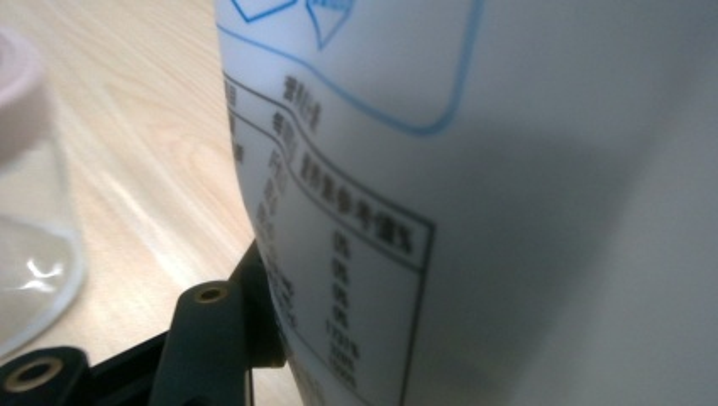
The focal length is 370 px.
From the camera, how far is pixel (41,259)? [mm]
About 159 mm from the camera.
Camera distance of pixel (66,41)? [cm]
Roughly 29.4 cm.
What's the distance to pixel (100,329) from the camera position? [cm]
It's about 14.6 cm away.
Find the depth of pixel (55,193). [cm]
About 18.6 cm from the camera.
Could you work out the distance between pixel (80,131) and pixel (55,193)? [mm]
It comes to 58 mm.
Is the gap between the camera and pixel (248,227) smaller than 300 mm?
yes
